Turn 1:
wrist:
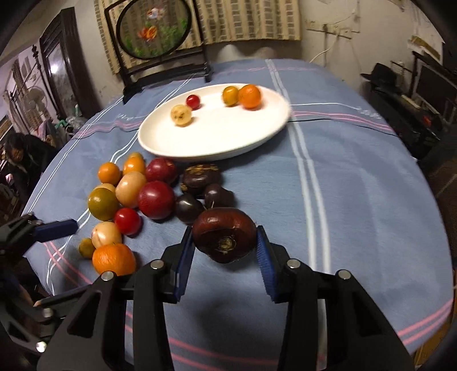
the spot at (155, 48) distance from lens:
45.3 centimeters
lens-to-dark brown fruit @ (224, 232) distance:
9.7 centimeters
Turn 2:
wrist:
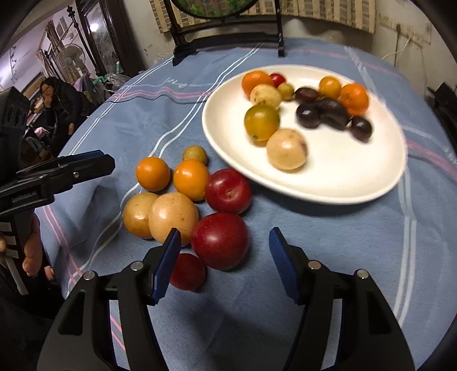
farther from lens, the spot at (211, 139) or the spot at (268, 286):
the spot at (211, 139)
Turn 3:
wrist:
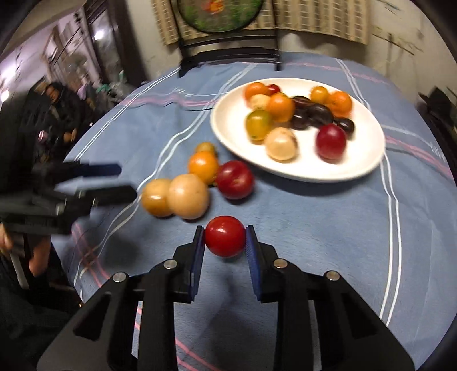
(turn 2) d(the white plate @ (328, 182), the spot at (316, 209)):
3.0 centimeters
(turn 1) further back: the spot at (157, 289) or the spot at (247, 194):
the spot at (247, 194)
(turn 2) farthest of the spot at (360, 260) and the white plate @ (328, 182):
the white plate @ (328, 182)
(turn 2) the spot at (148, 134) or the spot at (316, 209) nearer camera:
the spot at (316, 209)
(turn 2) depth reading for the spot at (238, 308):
10.8 centimeters
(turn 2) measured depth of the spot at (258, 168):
16.5 centimeters
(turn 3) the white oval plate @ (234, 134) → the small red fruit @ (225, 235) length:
16.1 centimeters
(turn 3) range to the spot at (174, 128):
27.2 centimeters
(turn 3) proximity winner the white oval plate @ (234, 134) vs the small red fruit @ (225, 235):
the small red fruit
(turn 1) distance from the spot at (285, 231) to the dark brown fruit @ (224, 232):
7.9 centimeters
